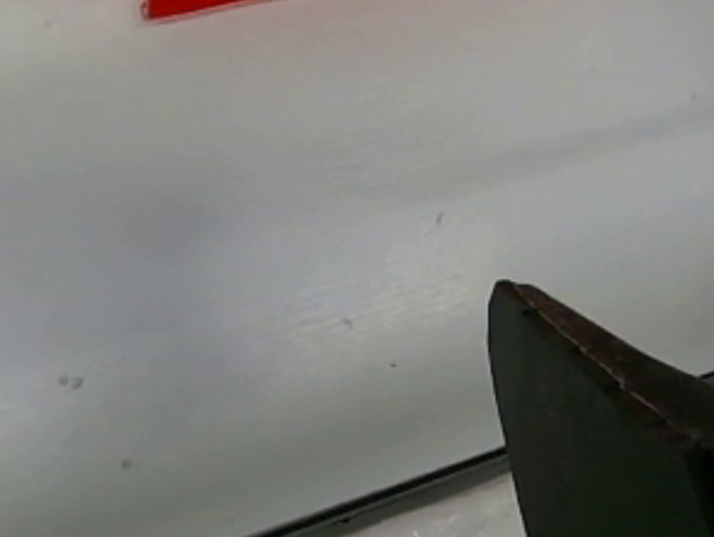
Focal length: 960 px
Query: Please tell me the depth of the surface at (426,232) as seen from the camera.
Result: 0.407 meters
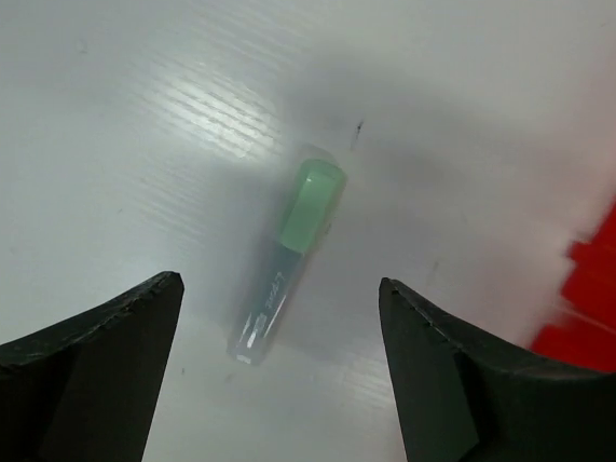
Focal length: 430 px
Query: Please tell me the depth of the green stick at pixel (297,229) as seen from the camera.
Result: 0.228 meters
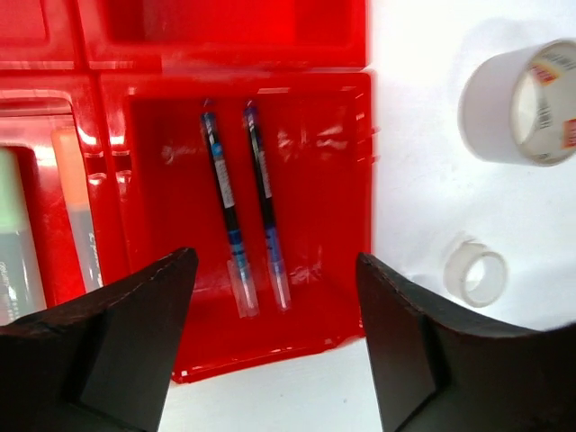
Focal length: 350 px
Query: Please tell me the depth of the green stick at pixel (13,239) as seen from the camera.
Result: 0.192 meters
